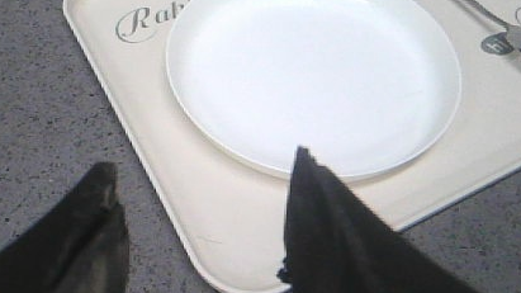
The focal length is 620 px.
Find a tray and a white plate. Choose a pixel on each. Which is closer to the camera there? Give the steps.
Tray: at (225, 206), depth ≈ 33.8 cm
White plate: at (292, 55), depth ≈ 41.5 cm
Compare the depths: 33.8 < 41.5
Closer to the camera: tray
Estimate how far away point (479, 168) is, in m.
0.360
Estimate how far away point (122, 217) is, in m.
0.112
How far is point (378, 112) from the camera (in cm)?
38.3
